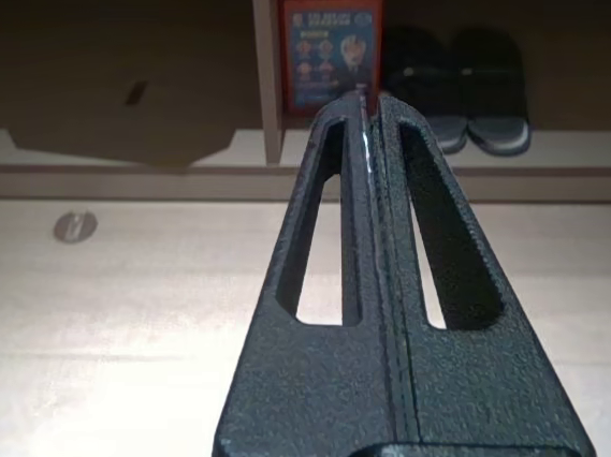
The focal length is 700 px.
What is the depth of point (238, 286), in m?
0.90
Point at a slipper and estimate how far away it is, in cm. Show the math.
Location: (489, 62)
Edges: (461, 96), (524, 87)
Apparent size = √((524 − 461)² + (96 − 87)²) = 64 px
Physical size ≈ 9.6 cm
Distance from the camera = focal length × physical size / apparent size = 700 × 9.6 / 64 = 105.0 cm
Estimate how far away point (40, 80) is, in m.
1.09
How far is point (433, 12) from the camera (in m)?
1.20
